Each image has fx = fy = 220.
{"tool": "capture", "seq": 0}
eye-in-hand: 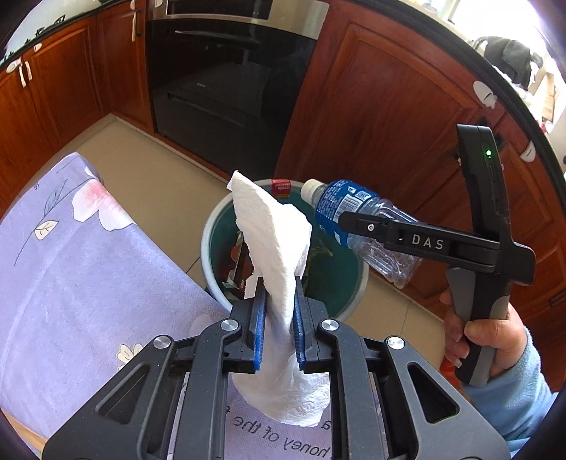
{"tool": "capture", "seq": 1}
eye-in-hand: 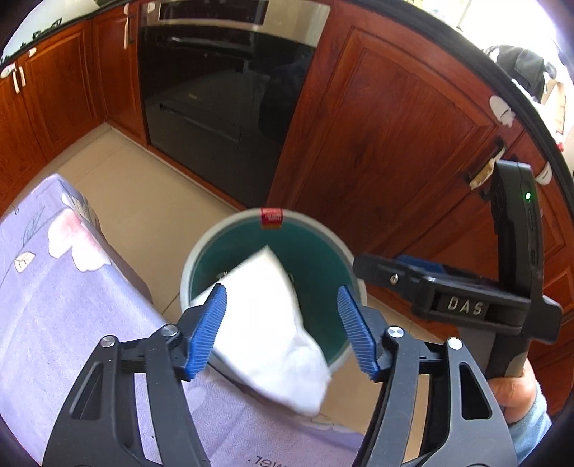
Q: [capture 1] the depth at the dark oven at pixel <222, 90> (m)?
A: 0.425m
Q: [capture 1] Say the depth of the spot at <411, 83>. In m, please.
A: 0.236m
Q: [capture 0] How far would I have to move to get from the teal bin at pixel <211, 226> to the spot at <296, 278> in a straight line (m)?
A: 0.185m
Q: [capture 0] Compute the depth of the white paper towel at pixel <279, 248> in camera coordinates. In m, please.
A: 0.102m
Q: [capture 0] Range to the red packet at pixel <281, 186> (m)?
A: 0.337m
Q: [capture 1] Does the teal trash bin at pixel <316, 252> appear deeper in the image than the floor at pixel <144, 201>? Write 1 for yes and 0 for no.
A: 0
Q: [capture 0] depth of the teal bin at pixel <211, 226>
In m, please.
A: 0.269m
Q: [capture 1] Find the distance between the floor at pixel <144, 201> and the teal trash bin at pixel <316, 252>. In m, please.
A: 0.733m
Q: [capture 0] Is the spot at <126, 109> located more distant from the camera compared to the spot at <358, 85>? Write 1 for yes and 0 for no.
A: 1
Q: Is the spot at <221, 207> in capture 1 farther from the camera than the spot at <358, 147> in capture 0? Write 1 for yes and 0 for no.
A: 1
